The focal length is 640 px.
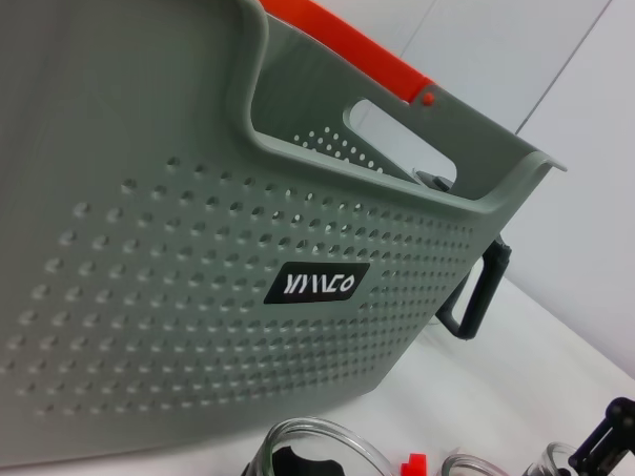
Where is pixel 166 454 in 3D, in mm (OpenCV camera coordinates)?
(-66, 96, 284)

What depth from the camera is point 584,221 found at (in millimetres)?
877

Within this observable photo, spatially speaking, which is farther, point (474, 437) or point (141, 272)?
point (474, 437)

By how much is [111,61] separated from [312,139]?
0.353 meters

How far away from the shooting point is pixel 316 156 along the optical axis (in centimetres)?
21.5

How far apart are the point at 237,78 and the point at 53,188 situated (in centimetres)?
5.6

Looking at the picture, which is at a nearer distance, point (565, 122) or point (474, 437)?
point (474, 437)

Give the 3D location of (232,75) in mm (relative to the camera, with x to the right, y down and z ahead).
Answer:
(-23, -44, 173)

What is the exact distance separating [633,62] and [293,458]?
77.7 cm

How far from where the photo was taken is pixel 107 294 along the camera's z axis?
0.202 m

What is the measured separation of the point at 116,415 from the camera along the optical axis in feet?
0.799

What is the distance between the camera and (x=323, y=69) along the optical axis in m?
0.492

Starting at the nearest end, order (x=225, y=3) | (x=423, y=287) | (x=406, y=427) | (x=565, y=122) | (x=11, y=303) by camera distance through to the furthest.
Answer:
1. (x=225, y=3)
2. (x=11, y=303)
3. (x=423, y=287)
4. (x=406, y=427)
5. (x=565, y=122)

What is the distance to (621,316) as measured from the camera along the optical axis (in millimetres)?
852

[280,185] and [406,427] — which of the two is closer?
[280,185]

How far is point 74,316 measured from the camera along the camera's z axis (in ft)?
0.658

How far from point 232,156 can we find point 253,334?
0.096 m

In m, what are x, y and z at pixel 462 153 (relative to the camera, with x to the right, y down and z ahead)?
(0.096, -0.056, 0.427)

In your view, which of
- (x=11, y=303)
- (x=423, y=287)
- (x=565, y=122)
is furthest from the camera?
(x=565, y=122)

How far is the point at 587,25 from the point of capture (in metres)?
0.853

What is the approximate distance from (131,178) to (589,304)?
820 millimetres

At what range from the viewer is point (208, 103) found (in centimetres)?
17.6

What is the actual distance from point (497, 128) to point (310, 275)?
0.684 feet
